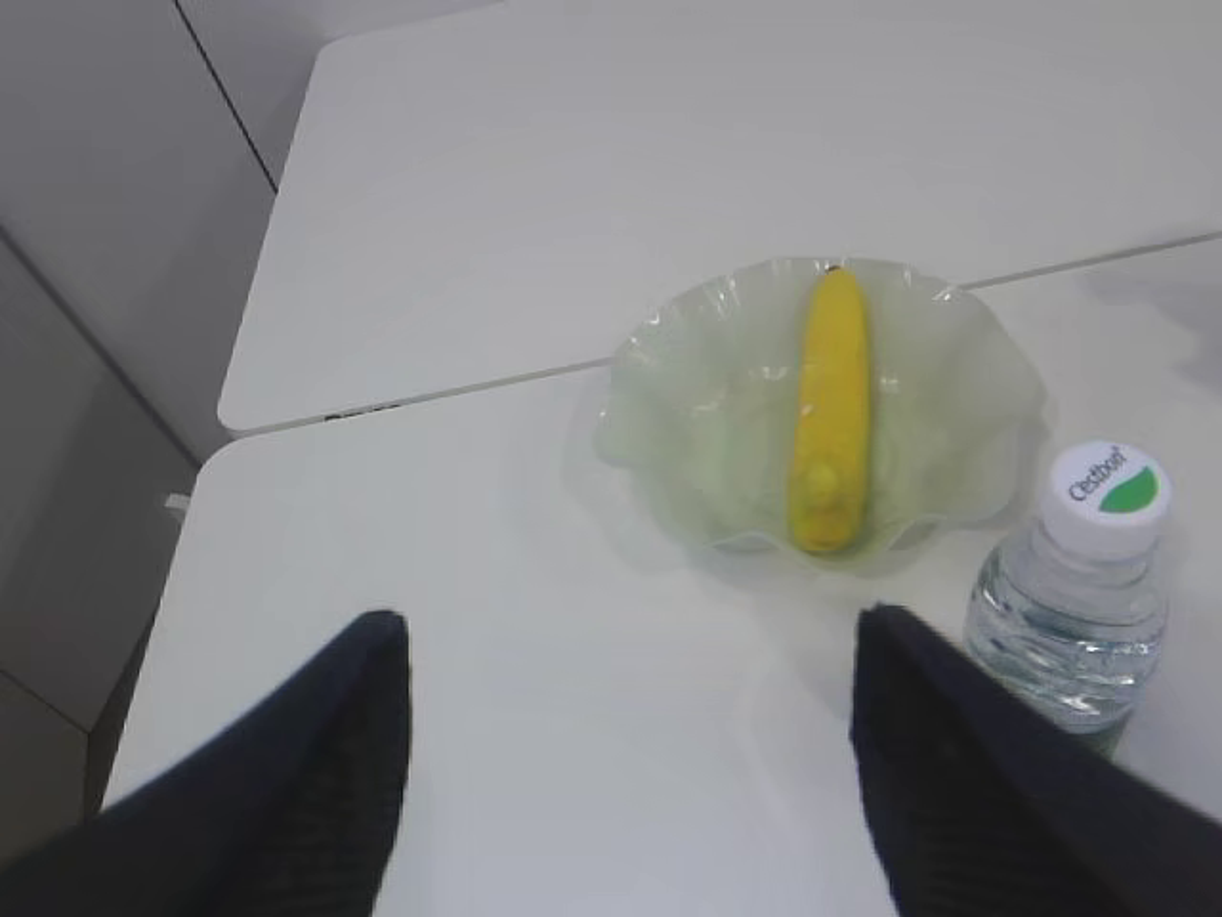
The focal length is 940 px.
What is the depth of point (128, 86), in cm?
103.3
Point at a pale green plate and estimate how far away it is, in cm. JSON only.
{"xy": [701, 405], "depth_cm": 53.9}
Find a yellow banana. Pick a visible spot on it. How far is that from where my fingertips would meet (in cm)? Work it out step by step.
Where the fingertips would meet: at (632, 706), depth ≈ 12.0 cm
Yellow banana: at (829, 472), depth ≈ 38.9 cm
Forward = object depth − fingertip depth = 38.9 − 12.0 = 26.9 cm
Right of the fingertips ≈ 8.8 cm
Down from the fingertips ≈ -1.7 cm
Distance = √(forward² + right² + down²) = √(26.9² + 8.8² + (-1.7)²) = 28.4 cm
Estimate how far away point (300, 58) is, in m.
1.034
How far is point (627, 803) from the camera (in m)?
0.403
